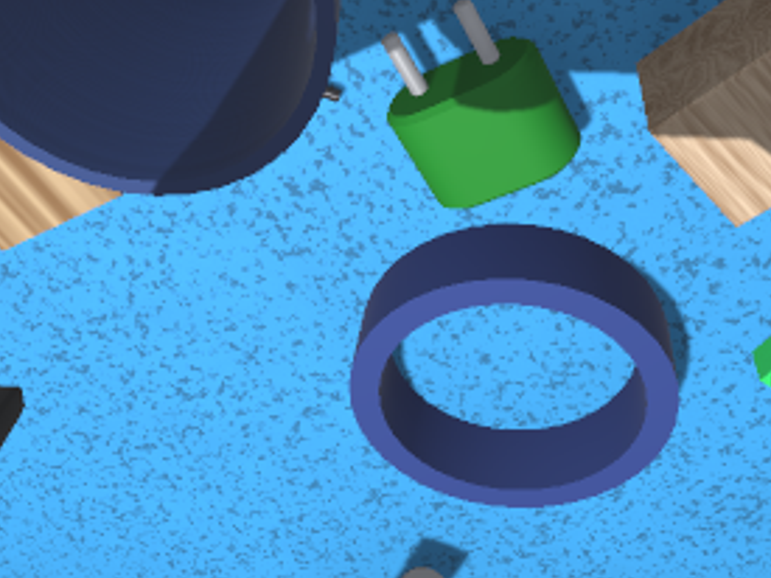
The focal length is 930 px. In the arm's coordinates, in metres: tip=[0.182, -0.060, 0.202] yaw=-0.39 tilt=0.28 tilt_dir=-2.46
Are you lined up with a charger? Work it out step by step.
Charger: pixel (480, 116)
Going straight down, the gripper lands at: (458, 29)
Offset right in the image ≈ 0.006 m
Offset up in the image ≈ -0.010 m
Image right, in the arm's axes = (cos(yaw), sin(yaw)) = (cos(-0.39), sin(-0.39)) = (0.925, -0.380)
Image up, in the arm's axes = (-sin(yaw), cos(yaw)) = (0.380, 0.925)
Move = offset right * image right + offset up * image up = 0.006 * (0.925, -0.380) + (-0.010) * (0.380, 0.925) = (0.002, -0.012) m
Goal = tip + move = (0.182, -0.060) + (0.002, -0.012) = (0.184, -0.072) m
Length of the move = sqrt(0.002^2 + (-0.012)^2) = 0.012 m
Lined up (within 0.02 m)? 0.012 < 0.02, so yes
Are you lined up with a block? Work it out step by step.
Block: pixel (749, 105)
Going straight down, the gripper lands at: (458, 29)
Offset right in the image ≈ 0.063 m
Offset up in the image ≈ 0.000 m
Image right, in the arm's axes = (cos(yaw), sin(yaw)) = (cos(-0.39), sin(-0.39)) = (0.925, -0.380)
Image up, in the arm's axes = (-sin(yaw), cos(yaw)) = (0.380, 0.925)
Move = offset right * image right + offset up * image up = 0.063 * (0.925, -0.380) + 0.000 * (0.380, 0.925) = (0.058, -0.024) m
Goal = tip + move = (0.182, -0.060) + (0.058, -0.024) = (0.240, -0.084) m
Length of the move = sqrt(0.058^2 + (-0.024)^2) = 0.063 m
Lined up (within 0.02 m)? 0.063 >= 0.02, so no
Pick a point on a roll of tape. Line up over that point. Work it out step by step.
Roll of tape: pixel (514, 453)
Going straight down, the gripper lands at: (458, 29)
Offset right in the image ≈ 0.020 m
Offset up in the image ≈ -0.142 m
Image right, in the arm's axes = (cos(yaw), sin(yaw)) = (cos(-0.39), sin(-0.39)) = (0.925, -0.380)
Image up, in the arm's axes = (-sin(yaw), cos(yaw)) = (0.380, 0.925)
Move = offset right * image right + offset up * image up = 0.020 * (0.925, -0.380) + (-0.142) * (0.380, 0.925) = (-0.035, -0.139) m
Goal = tip + move = (0.182, -0.060) + (-0.035, -0.139) = (0.147, -0.199) m
Length of the move = sqrt((-0.035)^2 + (-0.139)^2) = 0.143 m
Lined up to begin with (within 0.02 m)? 0.143 >= 0.02, so no
